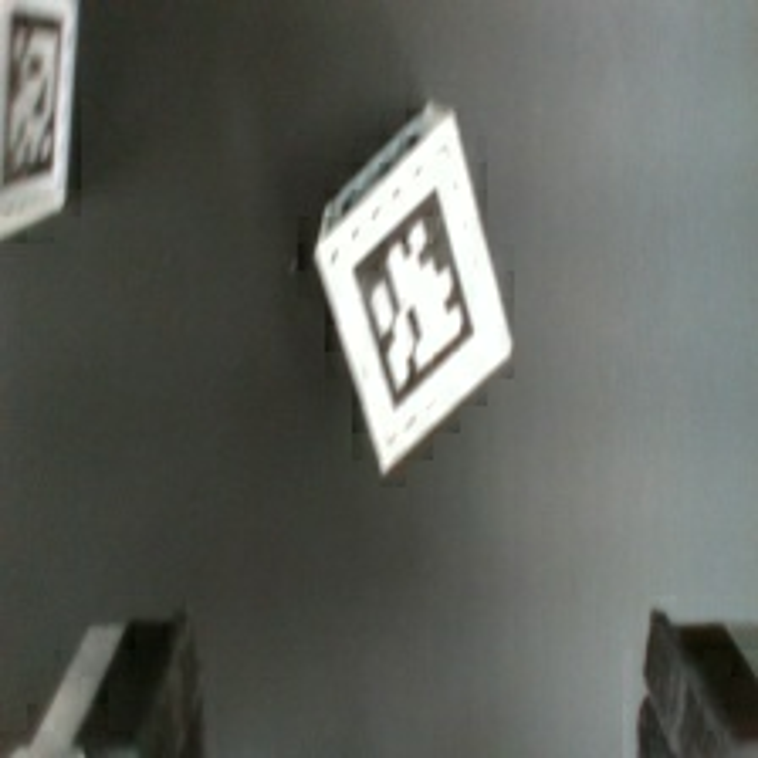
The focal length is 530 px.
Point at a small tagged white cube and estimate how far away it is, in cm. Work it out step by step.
Location: (404, 262)
Opposite edges: (332, 308), (489, 268)
Size in pixels = sqrt((489 - 332)^2 + (308 - 268)^2) = 162 px
Physical size: about 3.3 cm
Distance from the camera = focal length * physical size / size in pixels = 530 * 3.3 / 162 = 10.8 cm
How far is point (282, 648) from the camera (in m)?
0.155
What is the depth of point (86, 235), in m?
0.134
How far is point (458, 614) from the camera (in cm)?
15.7
